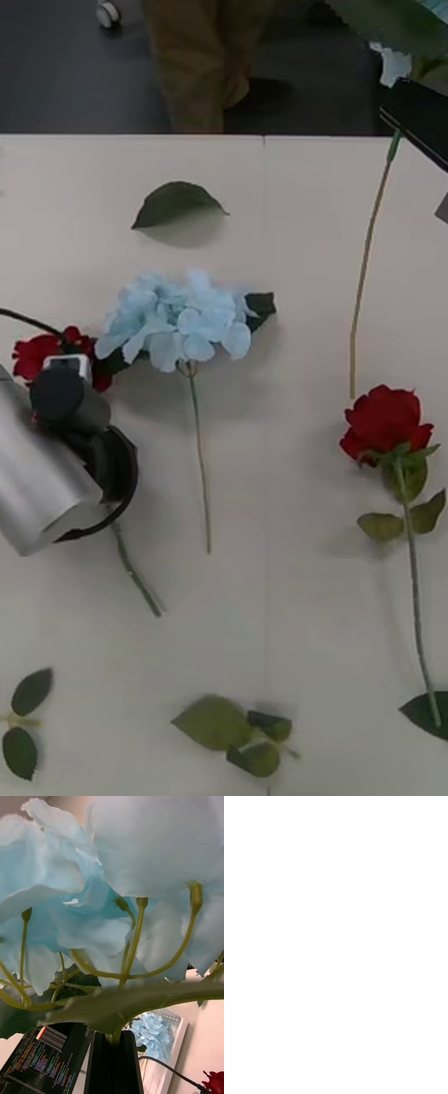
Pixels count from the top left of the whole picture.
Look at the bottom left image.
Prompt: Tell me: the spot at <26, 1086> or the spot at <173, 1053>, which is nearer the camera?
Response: The spot at <173, 1053>.

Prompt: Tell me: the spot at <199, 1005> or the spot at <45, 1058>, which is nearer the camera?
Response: The spot at <199, 1005>.

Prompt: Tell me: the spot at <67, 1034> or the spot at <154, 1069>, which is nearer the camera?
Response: The spot at <154, 1069>.

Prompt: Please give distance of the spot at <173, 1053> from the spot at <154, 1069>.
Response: 16.4 cm.

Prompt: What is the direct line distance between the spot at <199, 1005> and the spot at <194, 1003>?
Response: 4.0 cm.

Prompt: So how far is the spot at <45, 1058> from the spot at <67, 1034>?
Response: 28.9 cm.

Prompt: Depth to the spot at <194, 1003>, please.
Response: 62.7 cm.

